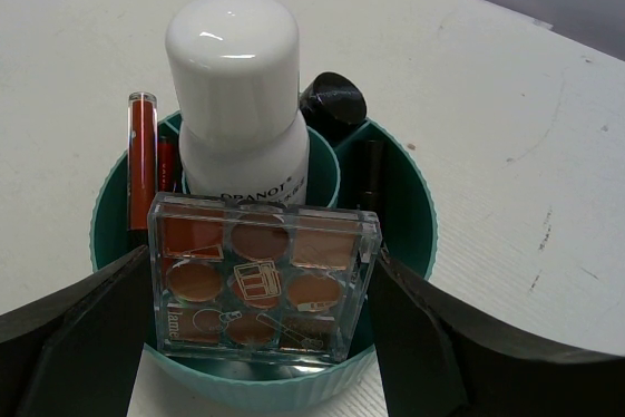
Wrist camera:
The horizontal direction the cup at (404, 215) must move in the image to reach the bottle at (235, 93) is left.
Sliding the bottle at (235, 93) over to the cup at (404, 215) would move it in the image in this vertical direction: down.
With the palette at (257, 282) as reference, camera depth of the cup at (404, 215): farther.
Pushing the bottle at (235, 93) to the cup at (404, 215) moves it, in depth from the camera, farther
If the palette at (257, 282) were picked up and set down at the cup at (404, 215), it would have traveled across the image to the right.
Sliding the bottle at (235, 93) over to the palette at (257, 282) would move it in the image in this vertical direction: down.
